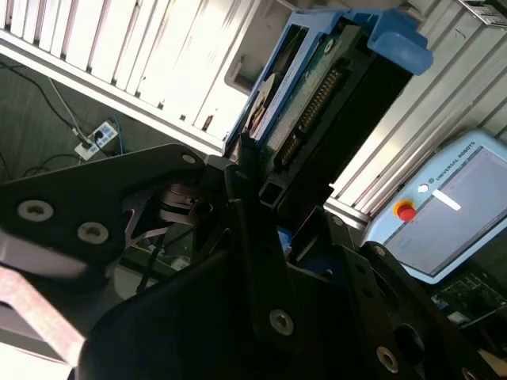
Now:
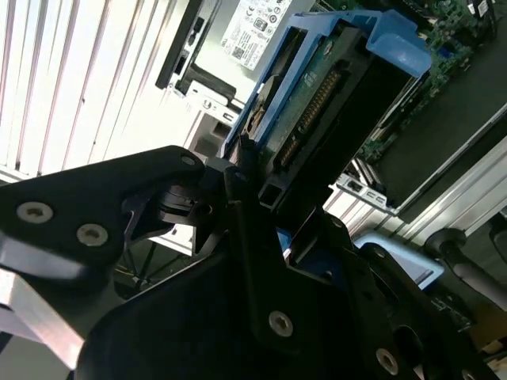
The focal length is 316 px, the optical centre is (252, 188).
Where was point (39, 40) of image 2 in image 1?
out of view
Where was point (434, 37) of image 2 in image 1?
out of view
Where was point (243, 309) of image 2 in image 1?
on the gripper
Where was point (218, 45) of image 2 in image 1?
out of view
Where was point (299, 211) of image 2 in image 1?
moved
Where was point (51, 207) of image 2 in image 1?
on the gripper
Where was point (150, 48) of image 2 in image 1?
out of view
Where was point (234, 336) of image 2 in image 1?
on the gripper
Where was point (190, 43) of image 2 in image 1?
out of view
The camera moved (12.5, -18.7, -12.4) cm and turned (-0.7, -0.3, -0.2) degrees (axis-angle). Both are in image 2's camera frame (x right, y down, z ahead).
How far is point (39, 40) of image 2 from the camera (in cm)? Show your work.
Same point in image 1: out of view, so can't triangulate
Depth ≈ 47.0 cm
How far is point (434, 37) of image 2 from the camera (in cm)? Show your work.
Same point in image 1: out of view, so can't triangulate
Depth ≈ 43.2 cm
